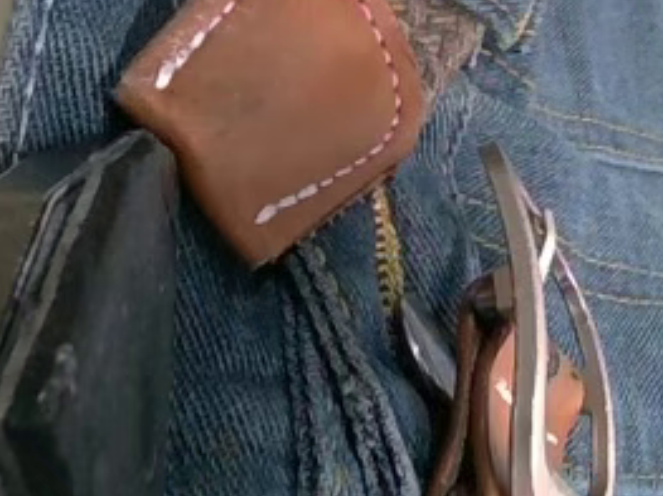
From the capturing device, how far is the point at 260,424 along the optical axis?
3.95 inches

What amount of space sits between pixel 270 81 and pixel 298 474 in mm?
39

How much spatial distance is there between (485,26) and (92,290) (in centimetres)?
7.2

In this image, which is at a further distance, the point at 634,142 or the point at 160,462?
the point at 634,142

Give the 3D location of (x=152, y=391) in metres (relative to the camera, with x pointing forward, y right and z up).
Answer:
(0.089, -0.016, -0.012)

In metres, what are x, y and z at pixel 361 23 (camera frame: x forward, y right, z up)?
(0.106, 0.003, 0.024)

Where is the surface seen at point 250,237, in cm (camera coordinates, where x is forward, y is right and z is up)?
(10.1, -0.8, 0.1)

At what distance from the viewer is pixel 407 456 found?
0.344ft

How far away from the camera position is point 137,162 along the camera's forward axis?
3.51 inches

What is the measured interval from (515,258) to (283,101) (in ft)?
0.110

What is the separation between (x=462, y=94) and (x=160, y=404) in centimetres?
6.8

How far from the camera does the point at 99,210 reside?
79 millimetres

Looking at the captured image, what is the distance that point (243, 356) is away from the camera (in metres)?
0.102

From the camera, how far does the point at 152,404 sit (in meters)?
0.088

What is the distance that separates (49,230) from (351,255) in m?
0.044

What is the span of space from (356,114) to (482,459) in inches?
1.52

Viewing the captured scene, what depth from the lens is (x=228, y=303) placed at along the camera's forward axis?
10.3 cm

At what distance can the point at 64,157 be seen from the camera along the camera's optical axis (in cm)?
8.9

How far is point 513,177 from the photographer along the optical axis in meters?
0.122
